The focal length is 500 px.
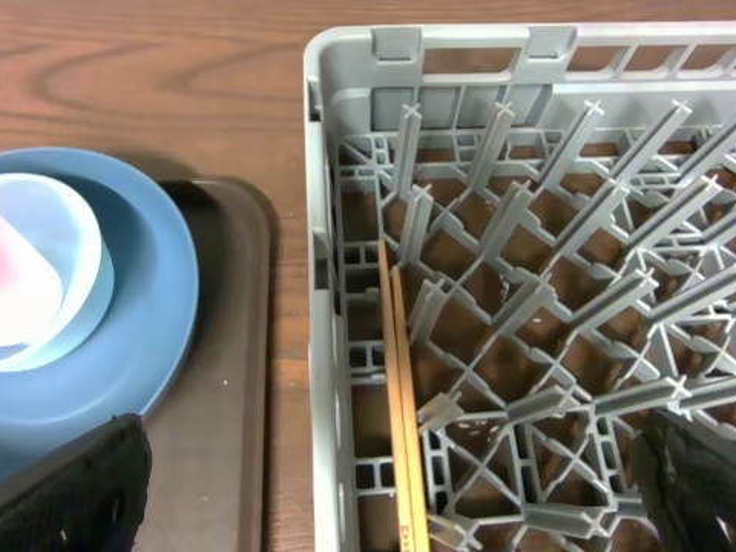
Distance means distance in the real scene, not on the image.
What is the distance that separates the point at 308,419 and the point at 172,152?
8.70 inches

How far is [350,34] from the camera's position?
11.25 inches

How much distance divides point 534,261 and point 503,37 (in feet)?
0.465

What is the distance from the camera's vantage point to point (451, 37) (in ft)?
0.947

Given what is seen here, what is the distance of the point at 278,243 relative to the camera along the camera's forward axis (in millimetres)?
345

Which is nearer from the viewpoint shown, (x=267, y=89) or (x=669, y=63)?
(x=669, y=63)

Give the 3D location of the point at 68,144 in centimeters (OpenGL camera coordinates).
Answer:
(-22.2, 9.7, -37.2)

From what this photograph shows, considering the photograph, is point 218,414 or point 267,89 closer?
point 218,414

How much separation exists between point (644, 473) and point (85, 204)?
0.304 m

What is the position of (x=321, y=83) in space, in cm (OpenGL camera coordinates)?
(-2.7, 11.0, -28.4)

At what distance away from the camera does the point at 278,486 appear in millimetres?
284

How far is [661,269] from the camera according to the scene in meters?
0.326

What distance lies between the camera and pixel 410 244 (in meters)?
0.305

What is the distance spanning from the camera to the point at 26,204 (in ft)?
0.986

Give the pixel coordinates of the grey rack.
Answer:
(342, 331)

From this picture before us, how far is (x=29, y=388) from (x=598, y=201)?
0.348 meters

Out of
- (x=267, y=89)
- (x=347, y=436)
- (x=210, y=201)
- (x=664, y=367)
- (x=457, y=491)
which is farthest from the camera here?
(x=267, y=89)

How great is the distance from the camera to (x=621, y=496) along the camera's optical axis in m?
0.267
